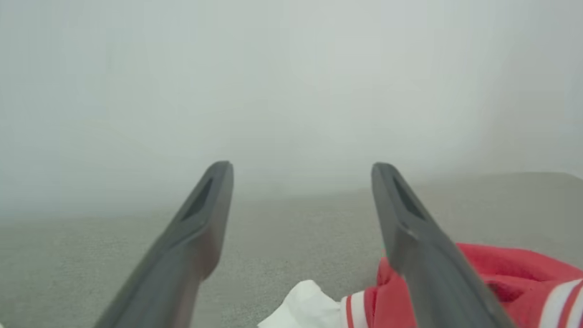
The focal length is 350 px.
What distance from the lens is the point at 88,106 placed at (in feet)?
1.470

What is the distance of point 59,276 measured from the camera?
0.289 meters

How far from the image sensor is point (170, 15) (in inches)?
16.84

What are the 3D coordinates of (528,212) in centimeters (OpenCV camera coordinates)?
(31.6, 6.4, 46.9)

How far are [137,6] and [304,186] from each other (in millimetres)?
382

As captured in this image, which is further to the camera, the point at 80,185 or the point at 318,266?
the point at 80,185

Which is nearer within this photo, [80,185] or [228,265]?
[228,265]

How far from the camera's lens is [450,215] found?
44.1cm

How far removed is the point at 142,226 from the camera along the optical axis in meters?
0.363

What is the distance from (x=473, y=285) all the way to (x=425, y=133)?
2.094 ft

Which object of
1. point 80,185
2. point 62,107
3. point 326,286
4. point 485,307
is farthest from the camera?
point 80,185

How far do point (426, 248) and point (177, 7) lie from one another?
44.4 cm

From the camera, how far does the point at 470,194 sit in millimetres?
503

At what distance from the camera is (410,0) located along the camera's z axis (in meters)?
0.525

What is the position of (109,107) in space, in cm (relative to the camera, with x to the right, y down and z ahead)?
(-24.1, -7.5, 45.7)

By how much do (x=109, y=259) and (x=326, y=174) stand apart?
394 mm

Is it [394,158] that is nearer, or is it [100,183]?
[100,183]

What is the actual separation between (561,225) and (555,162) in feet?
1.650

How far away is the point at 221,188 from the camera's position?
96 mm

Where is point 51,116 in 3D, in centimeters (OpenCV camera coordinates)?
(-30.8, -6.1, 43.9)

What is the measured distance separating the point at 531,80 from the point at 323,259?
629mm

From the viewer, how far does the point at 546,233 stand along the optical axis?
426 millimetres

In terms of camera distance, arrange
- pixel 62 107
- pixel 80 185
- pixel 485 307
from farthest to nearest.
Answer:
pixel 80 185
pixel 62 107
pixel 485 307
